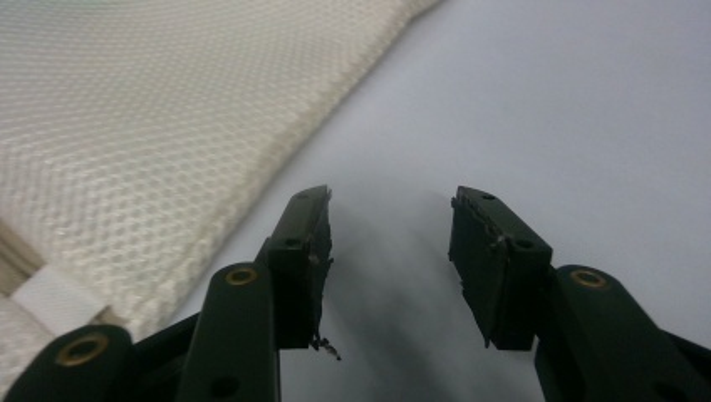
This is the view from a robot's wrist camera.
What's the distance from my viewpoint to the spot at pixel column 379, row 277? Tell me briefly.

About 4.5 in.

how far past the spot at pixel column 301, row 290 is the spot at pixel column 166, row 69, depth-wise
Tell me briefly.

3.1 in more distance.

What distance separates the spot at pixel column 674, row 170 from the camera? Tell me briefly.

5.3 in.

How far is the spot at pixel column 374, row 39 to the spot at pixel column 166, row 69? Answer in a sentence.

My estimate is 3.5 in.

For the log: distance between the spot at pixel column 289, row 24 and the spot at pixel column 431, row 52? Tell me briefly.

Looks like 2.6 in.

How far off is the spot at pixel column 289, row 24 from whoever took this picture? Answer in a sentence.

It's about 6.5 in away.

